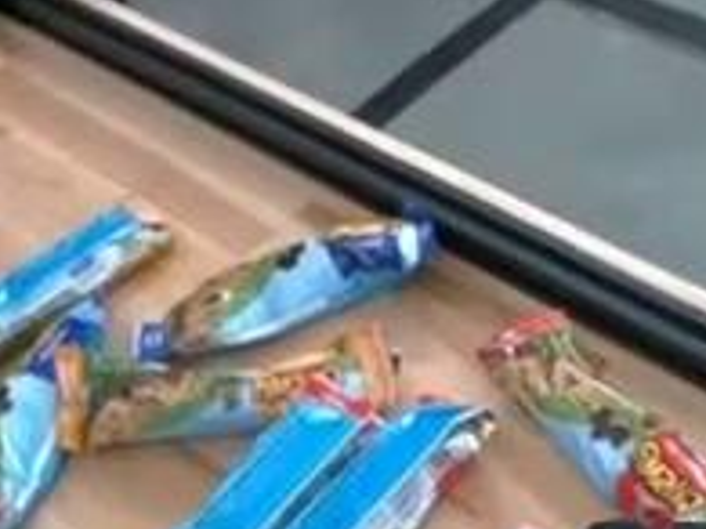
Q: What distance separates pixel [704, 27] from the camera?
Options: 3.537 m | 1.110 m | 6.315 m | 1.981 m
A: 1.981 m
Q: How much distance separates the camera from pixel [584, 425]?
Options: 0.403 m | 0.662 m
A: 0.403 m
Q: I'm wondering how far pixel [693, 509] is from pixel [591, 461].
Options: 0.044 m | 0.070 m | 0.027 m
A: 0.044 m
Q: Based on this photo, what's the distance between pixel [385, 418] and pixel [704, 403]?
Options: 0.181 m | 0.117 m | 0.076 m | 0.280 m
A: 0.117 m
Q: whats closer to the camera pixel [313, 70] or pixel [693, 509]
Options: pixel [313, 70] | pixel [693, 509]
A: pixel [693, 509]
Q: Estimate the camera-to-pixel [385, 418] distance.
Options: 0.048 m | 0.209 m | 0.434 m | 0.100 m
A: 0.434 m
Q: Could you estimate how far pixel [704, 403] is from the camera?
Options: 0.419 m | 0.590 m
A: 0.419 m
